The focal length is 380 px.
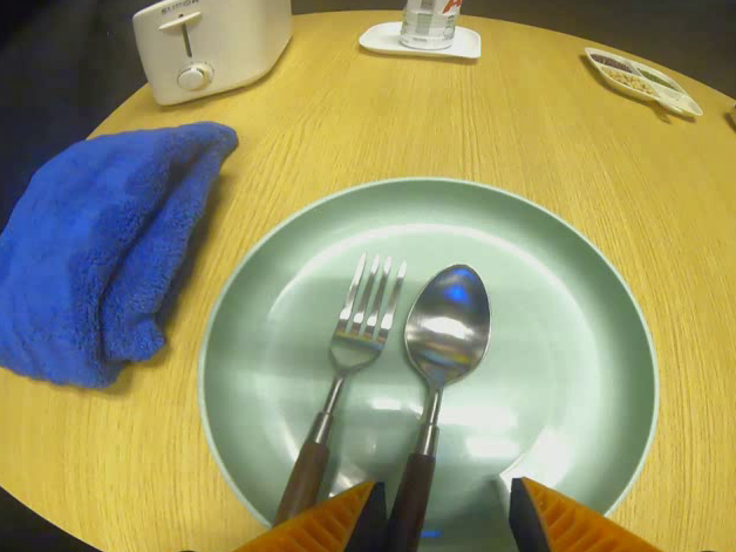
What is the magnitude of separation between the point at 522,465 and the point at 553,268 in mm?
108

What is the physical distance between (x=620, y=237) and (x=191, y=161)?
252 millimetres

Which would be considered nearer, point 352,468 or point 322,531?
point 322,531

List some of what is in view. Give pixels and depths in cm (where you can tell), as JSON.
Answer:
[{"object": "brown-handled spoon", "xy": [436, 377], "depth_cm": 14.9}, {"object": "blue towel", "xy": [93, 246]}, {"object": "round pale-green plate", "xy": [585, 369], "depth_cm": 14.7}]

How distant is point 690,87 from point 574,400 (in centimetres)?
70.9

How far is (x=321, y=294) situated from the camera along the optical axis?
0.585 feet

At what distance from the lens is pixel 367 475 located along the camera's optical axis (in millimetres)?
134

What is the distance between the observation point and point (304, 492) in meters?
0.117

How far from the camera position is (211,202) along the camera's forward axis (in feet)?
0.744

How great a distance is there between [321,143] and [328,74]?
0.433 ft

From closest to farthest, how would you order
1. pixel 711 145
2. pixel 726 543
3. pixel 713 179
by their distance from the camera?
1. pixel 726 543
2. pixel 713 179
3. pixel 711 145

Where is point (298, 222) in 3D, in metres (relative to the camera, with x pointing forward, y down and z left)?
(0.176, -0.029, 0.033)

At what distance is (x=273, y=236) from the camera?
17.1 centimetres

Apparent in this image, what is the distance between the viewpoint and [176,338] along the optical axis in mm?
178

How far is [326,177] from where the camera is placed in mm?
232

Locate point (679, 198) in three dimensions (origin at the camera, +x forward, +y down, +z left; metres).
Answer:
(0.230, -0.086, -0.240)

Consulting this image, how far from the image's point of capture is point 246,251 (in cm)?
20.4

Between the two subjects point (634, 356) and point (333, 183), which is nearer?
point (634, 356)
